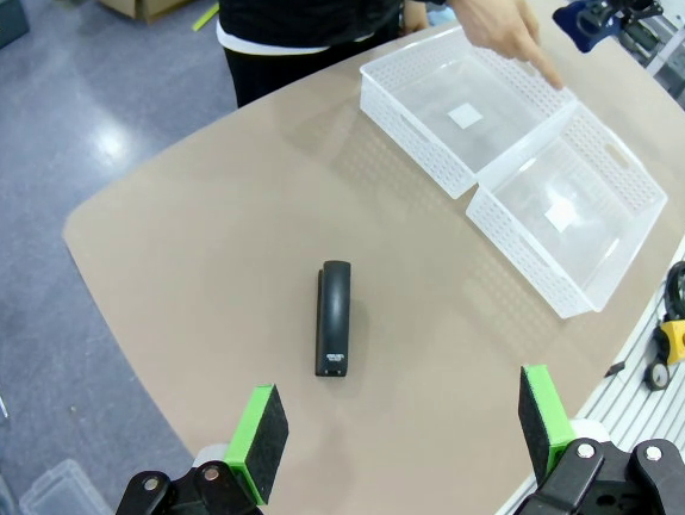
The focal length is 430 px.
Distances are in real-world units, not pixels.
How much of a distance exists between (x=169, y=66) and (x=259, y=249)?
1.718m

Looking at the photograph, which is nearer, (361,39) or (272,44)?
(272,44)

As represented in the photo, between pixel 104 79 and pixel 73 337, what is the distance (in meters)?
1.223

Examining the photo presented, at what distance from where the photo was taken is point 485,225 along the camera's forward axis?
0.532 metres

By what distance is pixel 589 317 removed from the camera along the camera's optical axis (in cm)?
51.8

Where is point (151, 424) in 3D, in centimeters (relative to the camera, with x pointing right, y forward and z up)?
(-59.8, 118.9, -51.8)

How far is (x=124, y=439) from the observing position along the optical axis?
115.3cm

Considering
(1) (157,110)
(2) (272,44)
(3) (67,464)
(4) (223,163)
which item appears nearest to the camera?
(4) (223,163)

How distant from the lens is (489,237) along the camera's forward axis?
54.3 centimetres

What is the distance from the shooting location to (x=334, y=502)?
0.393 m

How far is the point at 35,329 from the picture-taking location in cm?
123.5

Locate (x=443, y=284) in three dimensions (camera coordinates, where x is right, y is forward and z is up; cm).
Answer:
(12.1, 50.8, -3.2)

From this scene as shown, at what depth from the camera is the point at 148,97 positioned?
1693 millimetres

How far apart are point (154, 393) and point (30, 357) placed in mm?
1198

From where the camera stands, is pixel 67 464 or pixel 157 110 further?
pixel 157 110

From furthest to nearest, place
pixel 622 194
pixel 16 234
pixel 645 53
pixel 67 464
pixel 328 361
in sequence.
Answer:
pixel 645 53, pixel 16 234, pixel 67 464, pixel 622 194, pixel 328 361

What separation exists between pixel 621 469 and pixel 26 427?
5.267 feet

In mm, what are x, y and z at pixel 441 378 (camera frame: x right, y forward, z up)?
(110, 462, -135)

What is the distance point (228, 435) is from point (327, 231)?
0.258 m

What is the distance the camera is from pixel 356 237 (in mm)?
517

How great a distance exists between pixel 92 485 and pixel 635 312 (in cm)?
148.0

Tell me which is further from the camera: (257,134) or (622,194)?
(622,194)

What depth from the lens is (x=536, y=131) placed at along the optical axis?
538 millimetres
